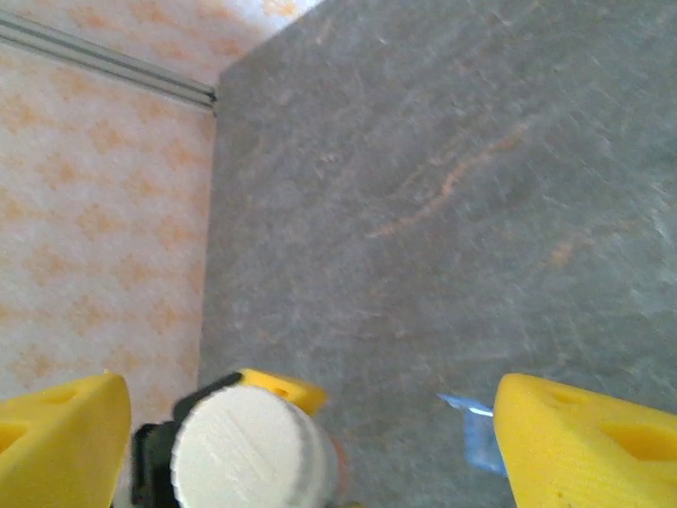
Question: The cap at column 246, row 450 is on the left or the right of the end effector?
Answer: left

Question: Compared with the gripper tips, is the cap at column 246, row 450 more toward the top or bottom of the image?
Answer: bottom

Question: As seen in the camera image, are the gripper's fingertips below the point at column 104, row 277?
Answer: yes

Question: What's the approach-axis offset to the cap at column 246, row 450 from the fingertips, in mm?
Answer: 22

